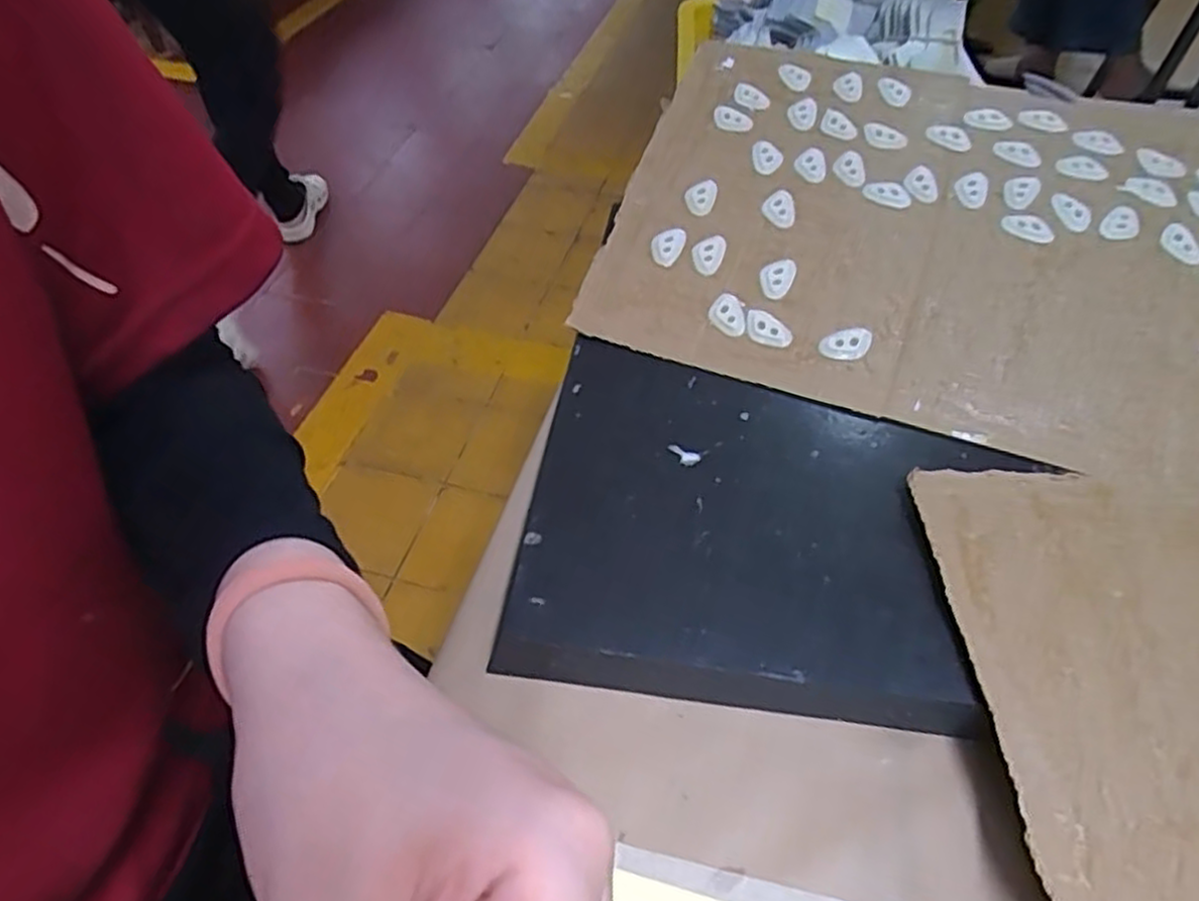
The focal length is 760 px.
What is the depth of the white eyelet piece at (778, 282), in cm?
38.9
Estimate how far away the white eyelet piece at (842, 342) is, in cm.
36.8
